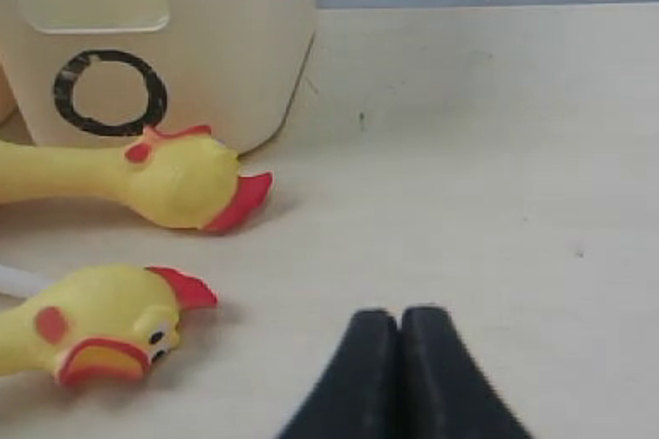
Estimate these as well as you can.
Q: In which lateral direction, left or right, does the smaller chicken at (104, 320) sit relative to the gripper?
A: left
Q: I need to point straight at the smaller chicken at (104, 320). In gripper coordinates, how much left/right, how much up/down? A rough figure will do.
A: left 116 mm, down 113 mm
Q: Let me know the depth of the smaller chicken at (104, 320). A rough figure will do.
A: 341 mm
